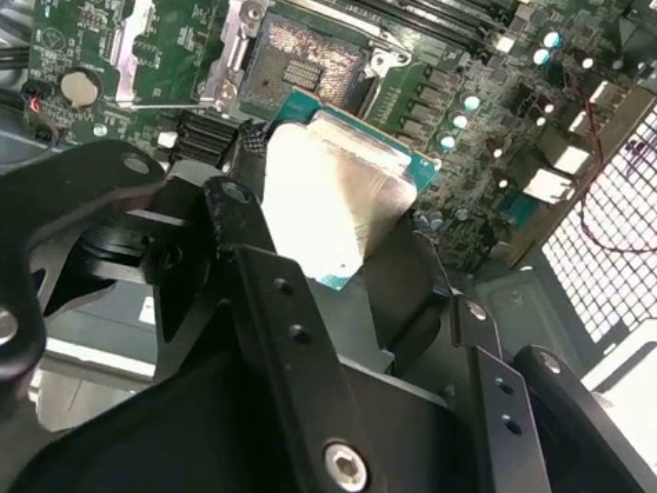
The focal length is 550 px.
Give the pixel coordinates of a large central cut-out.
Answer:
[145,37]

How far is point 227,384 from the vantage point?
0.075 metres

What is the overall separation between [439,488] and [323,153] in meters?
0.084

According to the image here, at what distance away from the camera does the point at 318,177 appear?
0.456ft

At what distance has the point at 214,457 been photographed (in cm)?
6.5

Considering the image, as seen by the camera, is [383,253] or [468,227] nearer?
[383,253]

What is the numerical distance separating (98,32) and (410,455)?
0.279 meters

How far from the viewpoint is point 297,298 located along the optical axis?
0.279 ft

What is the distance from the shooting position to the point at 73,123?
12.14 inches

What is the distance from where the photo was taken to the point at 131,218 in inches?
3.82

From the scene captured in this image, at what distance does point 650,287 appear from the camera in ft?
0.819

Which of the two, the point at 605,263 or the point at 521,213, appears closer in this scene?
the point at 605,263

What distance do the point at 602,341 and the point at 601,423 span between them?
0.182 metres

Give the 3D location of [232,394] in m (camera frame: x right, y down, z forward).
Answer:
(-0.013, 0.020, 0.074)

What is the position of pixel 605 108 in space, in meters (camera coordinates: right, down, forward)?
(0.148, -0.074, 0.299)

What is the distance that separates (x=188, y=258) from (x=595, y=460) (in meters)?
0.081

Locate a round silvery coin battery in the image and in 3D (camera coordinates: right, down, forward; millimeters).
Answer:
(77, 87), at (-138, -88, 290)

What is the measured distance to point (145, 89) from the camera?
298 millimetres

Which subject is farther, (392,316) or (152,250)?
(392,316)
